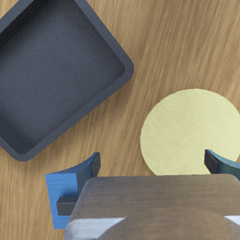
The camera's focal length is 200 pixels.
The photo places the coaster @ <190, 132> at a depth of 7.2 inches.
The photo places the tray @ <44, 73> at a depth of 7.1 inches.
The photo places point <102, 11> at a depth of 6.5 inches.
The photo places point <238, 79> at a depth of 6.7 inches.
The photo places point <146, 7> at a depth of 6.3 inches.
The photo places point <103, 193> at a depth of 3.3 inches.
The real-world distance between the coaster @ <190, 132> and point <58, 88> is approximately 5.0 inches.
